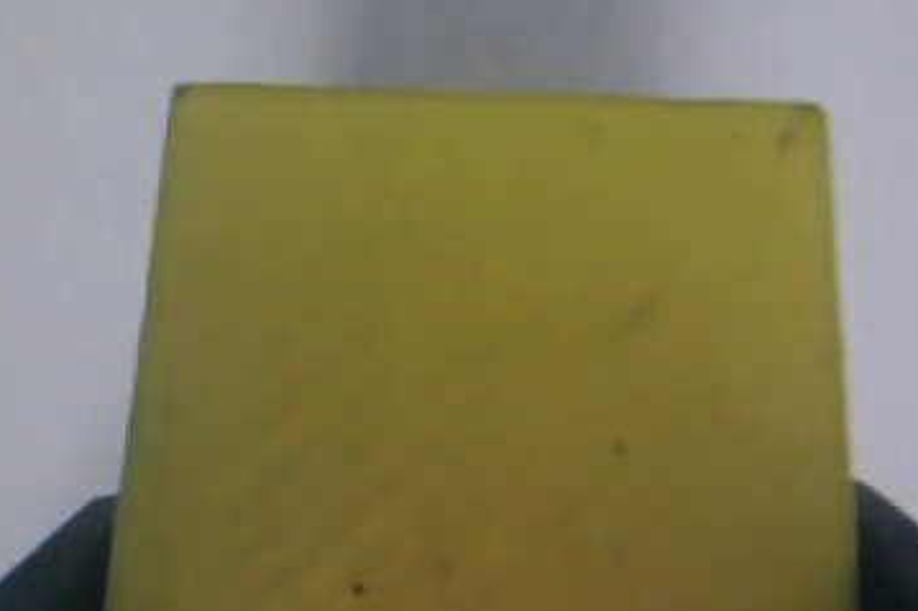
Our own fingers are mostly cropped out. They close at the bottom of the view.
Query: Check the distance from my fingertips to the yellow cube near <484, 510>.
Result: About 1 inch.
